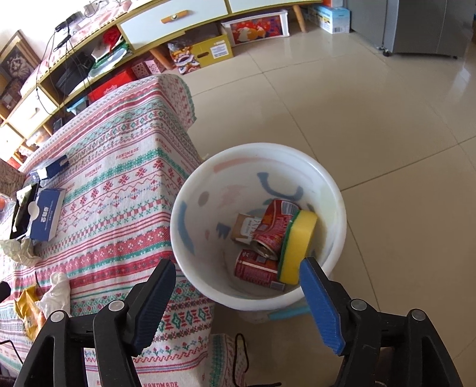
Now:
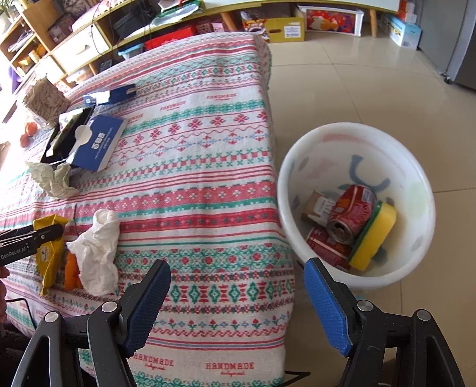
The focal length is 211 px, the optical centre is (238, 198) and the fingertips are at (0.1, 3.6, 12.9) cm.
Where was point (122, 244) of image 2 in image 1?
[74, 297]
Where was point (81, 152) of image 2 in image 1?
[34, 227]
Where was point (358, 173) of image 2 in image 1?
[272, 187]
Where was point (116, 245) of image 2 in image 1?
[69, 299]
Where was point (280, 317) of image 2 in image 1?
[191, 343]
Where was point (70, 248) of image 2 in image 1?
[38, 305]
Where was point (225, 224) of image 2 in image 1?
[135, 270]
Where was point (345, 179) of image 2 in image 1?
[265, 195]
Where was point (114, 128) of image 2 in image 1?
[54, 201]
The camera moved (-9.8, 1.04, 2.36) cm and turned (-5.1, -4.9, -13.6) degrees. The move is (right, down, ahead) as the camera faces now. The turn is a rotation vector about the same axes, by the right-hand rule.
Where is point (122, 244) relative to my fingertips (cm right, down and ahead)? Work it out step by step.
Same point in image 1: (74, 297)
Lens distortion: too large to triangulate
Estimated depth ≈ 19.9 cm
Right of the camera ≈ -12.5 cm
Down from the camera ≈ 5.0 cm
From the fingertips = (right, down, depth) - fingertips = (-12.5, 5.0, 19.9) - (0.1, 3.6, 12.9) = (-12.6, 1.4, 7.0) cm
Between the fingers? no
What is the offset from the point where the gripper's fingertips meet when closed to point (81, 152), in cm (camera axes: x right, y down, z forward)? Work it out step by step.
Same point in image 1: (34, 227)
Lens distortion: too large to triangulate
Estimated depth ≈ 22.8 cm
Right of the camera ≈ -21.7 cm
Down from the camera ≈ -6.3 cm
From the fingertips = (right, down, depth) - fingertips = (-21.7, -6.3, 22.8) - (0.1, 3.6, 12.9) = (-21.8, -9.9, 9.9) cm
Between the fingers? no
